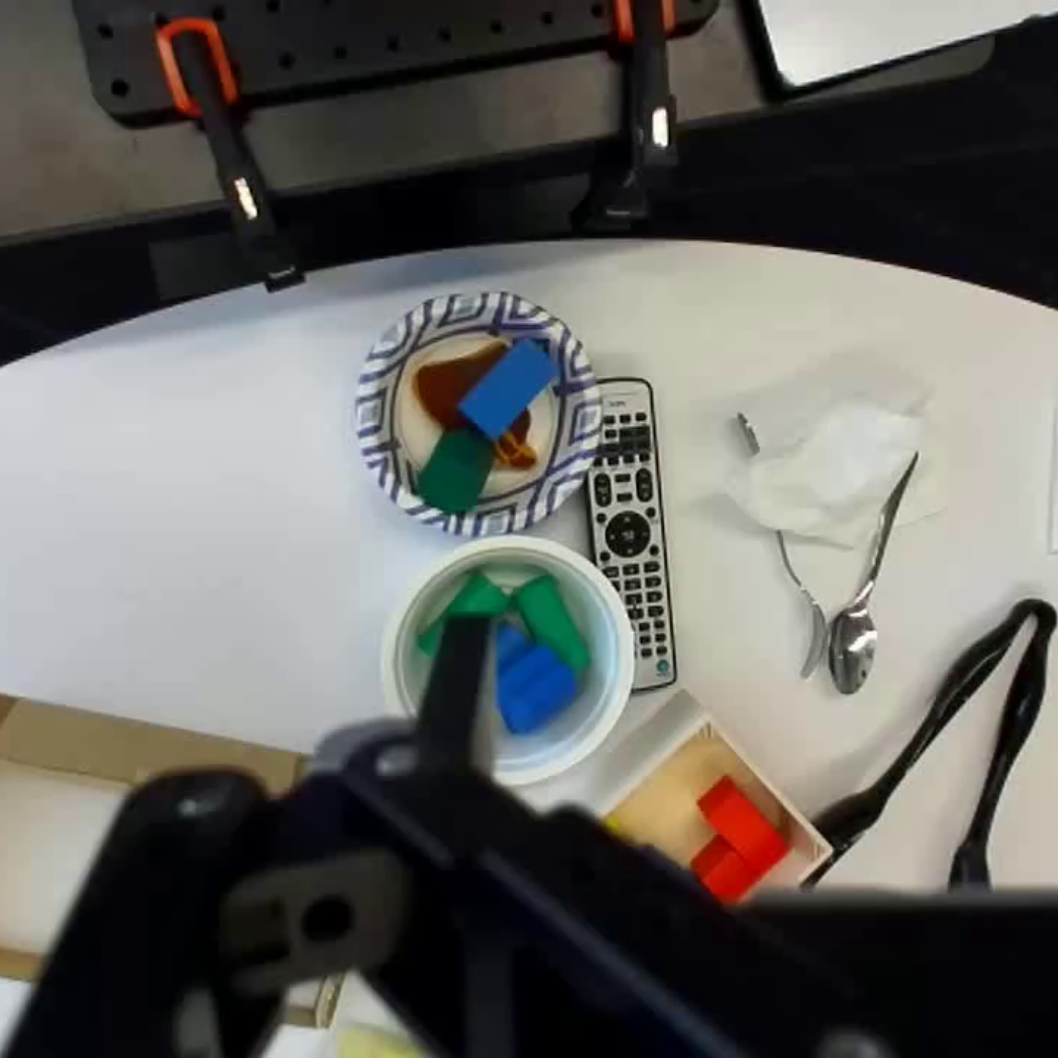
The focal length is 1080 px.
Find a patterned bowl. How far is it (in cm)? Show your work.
Pixel: (450, 325)
Opposite edges: (356, 415), (600, 415)
Size in the image = 600 - 356 = 244 px
Physical size ≈ 15.1 cm
Depth = focal length × physical size / size in the image = 1080 × 15.1 / 244 = 66.8 cm
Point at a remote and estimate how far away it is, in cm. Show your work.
Pixel: (626, 475)
Opposite edges: (614, 378), (641, 690)
Size in the image = √((641 - 614)² + (690 - 378)²) = 313 px
Physical size ≈ 20.7 cm
Depth = focal length × physical size / size in the image = 1080 × 20.7 / 313 = 71.4 cm
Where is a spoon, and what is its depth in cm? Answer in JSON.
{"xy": [855, 634], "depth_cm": 74.6}
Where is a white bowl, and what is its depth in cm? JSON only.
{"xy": [535, 754], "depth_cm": 67.6}
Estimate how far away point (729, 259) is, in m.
0.720
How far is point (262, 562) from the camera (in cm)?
68.3
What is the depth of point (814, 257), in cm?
73.2
